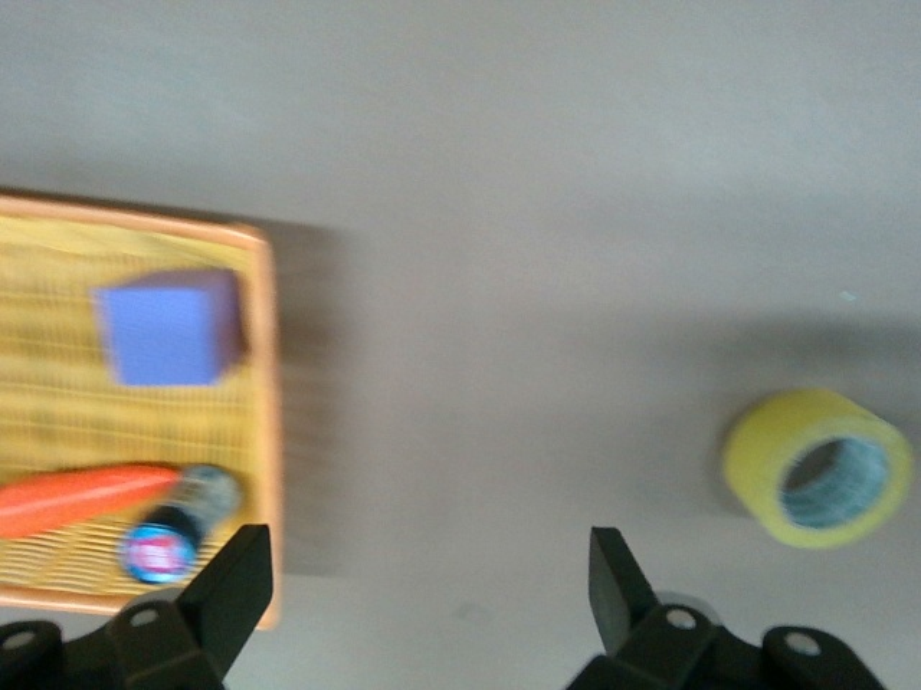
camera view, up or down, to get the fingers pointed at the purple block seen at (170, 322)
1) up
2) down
1
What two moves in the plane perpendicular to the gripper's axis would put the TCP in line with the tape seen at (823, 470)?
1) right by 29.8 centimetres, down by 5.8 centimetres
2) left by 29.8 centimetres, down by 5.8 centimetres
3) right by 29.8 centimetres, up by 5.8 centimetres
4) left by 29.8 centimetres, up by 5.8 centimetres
1
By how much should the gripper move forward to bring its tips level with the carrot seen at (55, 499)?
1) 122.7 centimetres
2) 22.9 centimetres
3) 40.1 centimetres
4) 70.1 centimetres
2
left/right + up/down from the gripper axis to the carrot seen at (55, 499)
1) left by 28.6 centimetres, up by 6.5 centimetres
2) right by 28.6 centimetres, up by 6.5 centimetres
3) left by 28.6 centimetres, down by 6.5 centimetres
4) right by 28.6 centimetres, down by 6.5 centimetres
3
